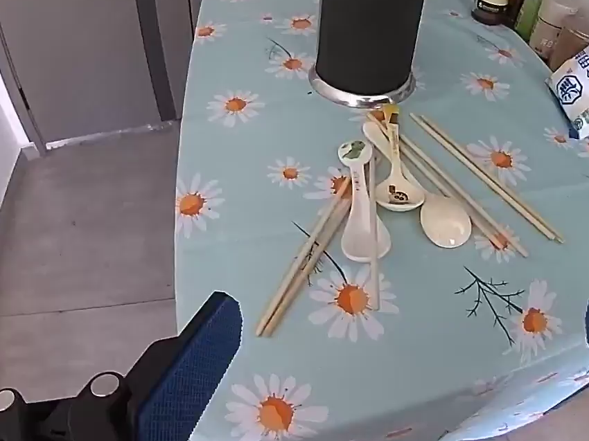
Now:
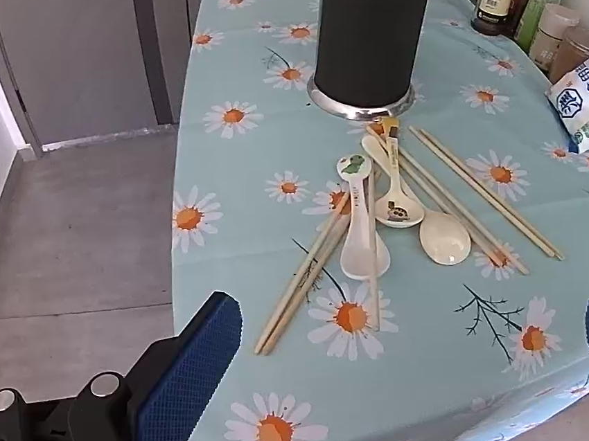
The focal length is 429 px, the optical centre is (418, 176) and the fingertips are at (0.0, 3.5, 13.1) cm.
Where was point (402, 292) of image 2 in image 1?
[403, 274]
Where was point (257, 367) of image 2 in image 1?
[258, 349]
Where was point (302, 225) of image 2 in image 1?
[303, 209]
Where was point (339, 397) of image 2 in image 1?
[341, 378]
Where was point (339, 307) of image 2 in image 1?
[340, 289]
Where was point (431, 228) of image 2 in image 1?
[432, 211]
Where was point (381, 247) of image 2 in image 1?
[382, 230]
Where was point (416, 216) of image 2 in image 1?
[417, 199]
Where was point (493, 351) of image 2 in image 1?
[493, 333]
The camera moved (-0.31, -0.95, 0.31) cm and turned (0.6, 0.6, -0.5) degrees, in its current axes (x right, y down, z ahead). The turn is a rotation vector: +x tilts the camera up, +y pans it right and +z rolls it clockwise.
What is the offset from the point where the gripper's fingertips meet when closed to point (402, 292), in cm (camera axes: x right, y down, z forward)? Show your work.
Match in image 1: (403, 274)
Lens distortion: too large to triangulate
Estimated depth ≈ 31.1 cm
Right of the camera ≈ -1.2 cm
Down from the camera ≈ 8.6 cm
From the fingertips = (right, down, depth) - fingertips = (-1.2, 8.6, 31.1) - (0.0, 3.5, 13.1) = (-1.2, 5.1, 18.0) cm
Between the fingers? no
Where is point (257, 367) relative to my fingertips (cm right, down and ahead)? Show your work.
Match in image 1: (258, 349)
Lens distortion: too large to triangulate
Estimated depth ≈ 24.8 cm
Right of the camera ≈ -10.6 cm
Down from the camera ≈ 12.5 cm
From the fingertips = (right, down, depth) - fingertips = (-10.6, 12.5, 24.8) - (0.0, 3.5, 13.1) = (-10.6, 9.0, 11.7) cm
Between the fingers? no
